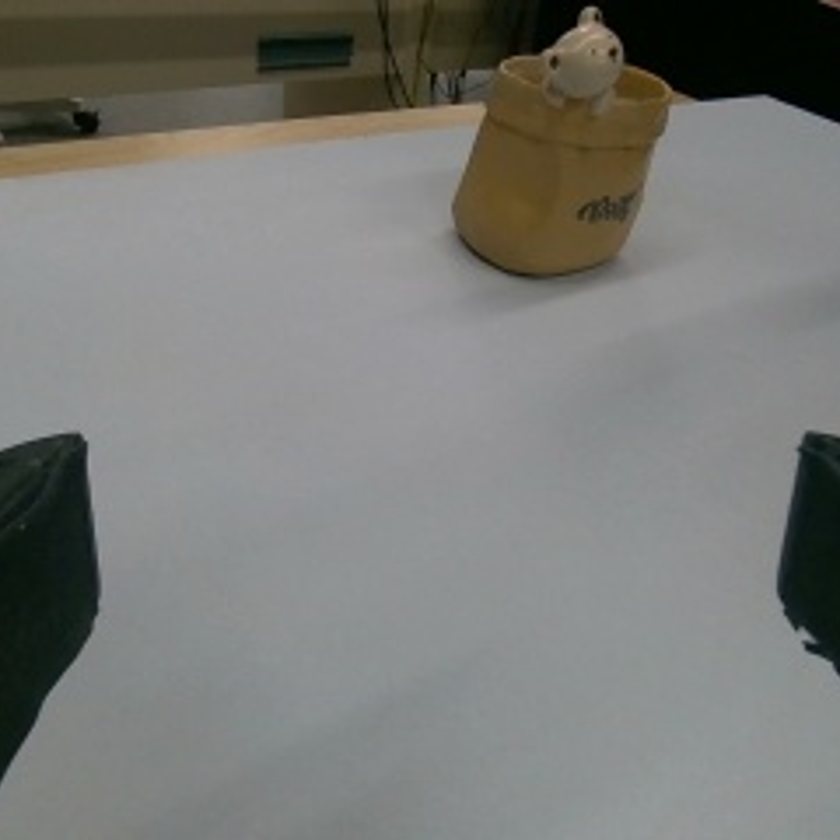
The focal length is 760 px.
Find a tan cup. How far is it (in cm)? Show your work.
Pixel: (558, 166)
Edge pixels: (483, 118), (650, 172)
Size in pixels = √((650 − 483)² + (172 − 118)²) = 176 px
Physical size ≈ 7.6 cm
Distance from the camera = focal length × physical size / size in pixels = 760 × 7.6 / 176 = 32.8 cm
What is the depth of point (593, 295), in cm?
33.1
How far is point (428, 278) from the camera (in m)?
0.330
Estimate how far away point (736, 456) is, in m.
0.253
